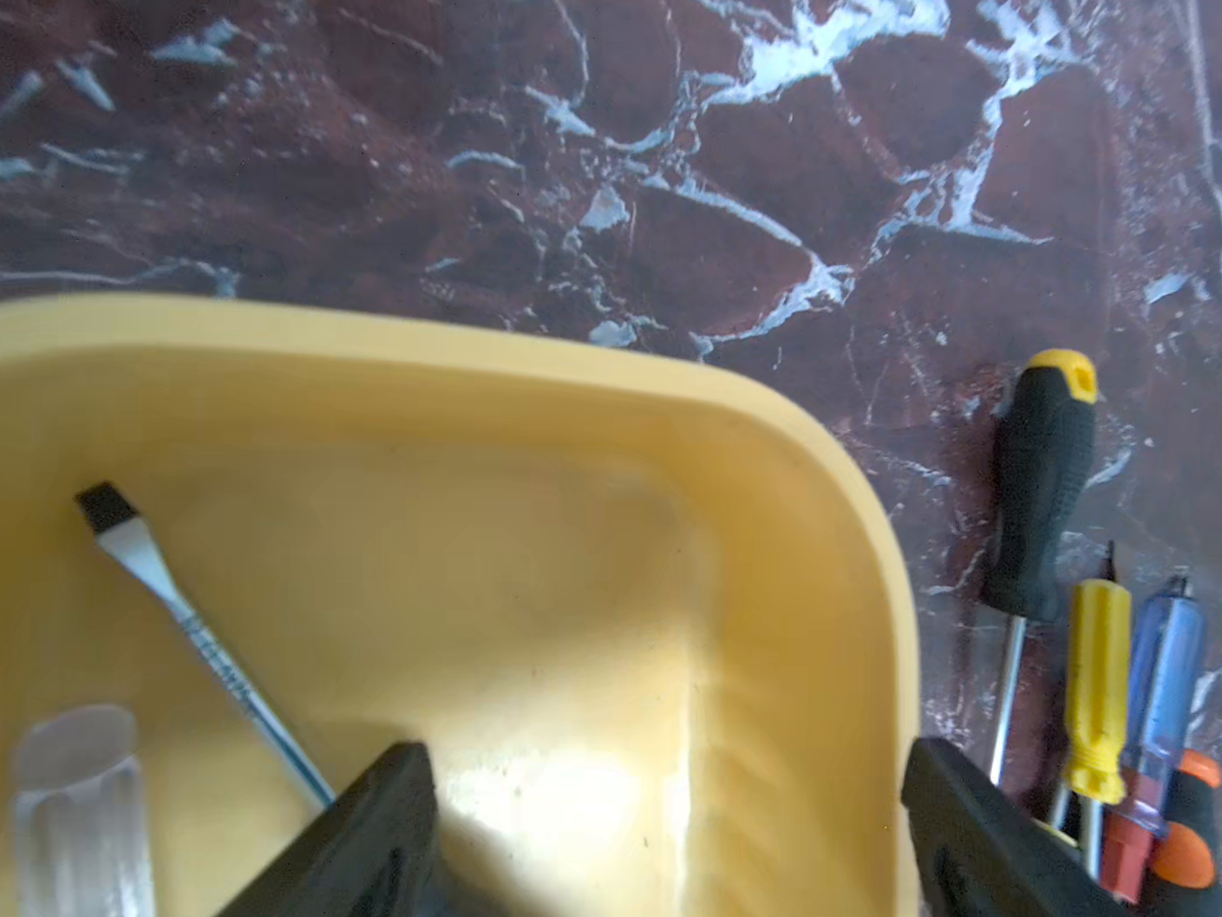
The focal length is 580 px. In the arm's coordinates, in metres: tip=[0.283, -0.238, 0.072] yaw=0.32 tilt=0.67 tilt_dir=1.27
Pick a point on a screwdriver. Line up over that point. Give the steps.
Screwdriver: pixel (1047, 430)
Spot straight below the gripper: (574, 664)
Offset right in the picture ~ 0.157 m
Offset up in the picture ~ 0.058 m
Picture right, in the arm's axes = (cos(yaw), sin(yaw)) = (cos(0.32), sin(0.32)) = (0.949, 0.315)
Picture up, in the arm's axes = (-sin(yaw), cos(yaw)) = (-0.315, 0.949)
Move = offset right * picture right + offset up * picture up = 0.157 * (0.949, 0.315) + 0.058 * (-0.315, 0.949) = (0.131, 0.104) m
Target = tip + move = (0.283, -0.238) + (0.131, 0.104) = (0.414, -0.134) m
Distance to move = sqrt(0.131**2 + 0.104**2) = 0.167 m
Lined up already (within 0.02 m)? 0.167 >= 0.02, so no
